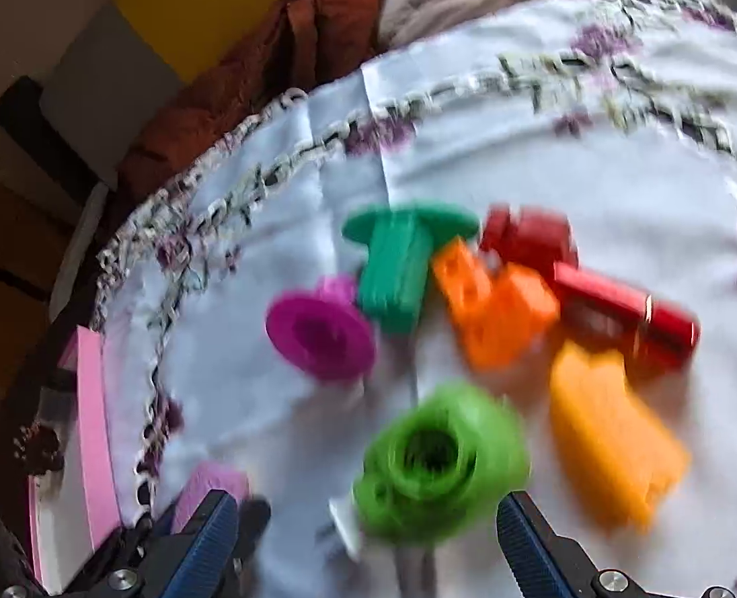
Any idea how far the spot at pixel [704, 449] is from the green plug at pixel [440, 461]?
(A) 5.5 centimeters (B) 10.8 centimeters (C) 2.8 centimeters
(B) 10.8 centimeters

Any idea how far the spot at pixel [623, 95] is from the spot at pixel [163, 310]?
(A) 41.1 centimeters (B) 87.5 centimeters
(A) 41.1 centimeters

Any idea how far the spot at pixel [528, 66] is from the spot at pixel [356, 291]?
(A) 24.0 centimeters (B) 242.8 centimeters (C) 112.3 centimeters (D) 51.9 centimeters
(A) 24.0 centimeters

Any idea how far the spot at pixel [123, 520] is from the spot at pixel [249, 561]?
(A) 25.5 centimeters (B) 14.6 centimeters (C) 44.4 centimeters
(B) 14.6 centimeters

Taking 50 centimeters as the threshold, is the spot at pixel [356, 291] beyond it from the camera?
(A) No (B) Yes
(A) No

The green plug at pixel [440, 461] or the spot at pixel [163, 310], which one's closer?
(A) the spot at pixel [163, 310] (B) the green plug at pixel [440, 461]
(B) the green plug at pixel [440, 461]

